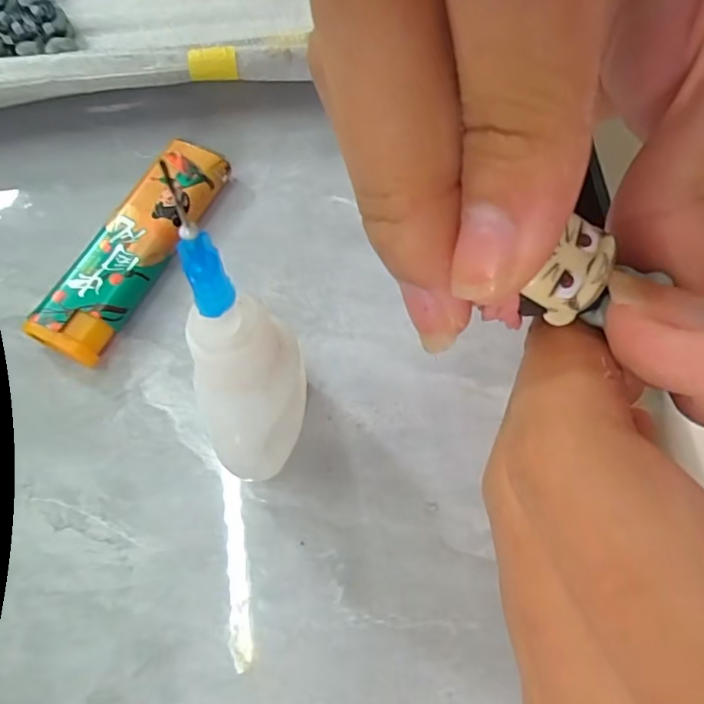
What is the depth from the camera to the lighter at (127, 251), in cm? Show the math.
Edge pixels: (201, 146), (53, 350)
True size parallel to the image plane: about 7.7 cm
Apparent size = sqrt((201 - 53)^2 + (350 - 146)^2) = 252 px
Focal length: about 560 px
Depth = focal length * true size / apparent size = 560 * 7.7 / 252 = 17.1 cm
